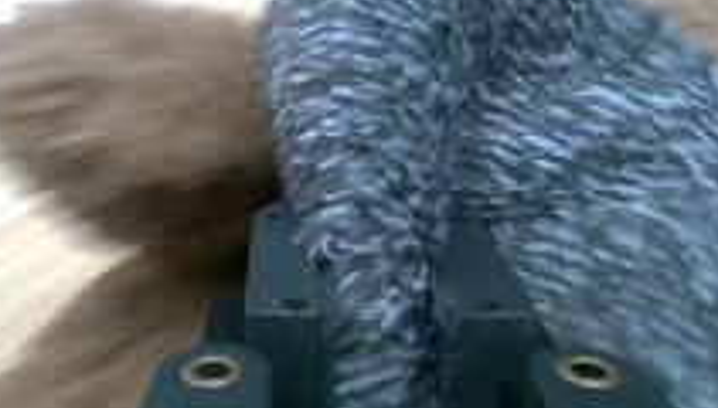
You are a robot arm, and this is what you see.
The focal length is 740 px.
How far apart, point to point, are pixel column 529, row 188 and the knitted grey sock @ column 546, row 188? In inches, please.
0.1in.
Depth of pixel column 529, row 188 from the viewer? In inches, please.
4.6in.
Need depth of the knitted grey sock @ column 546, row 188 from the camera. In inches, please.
4.6in.
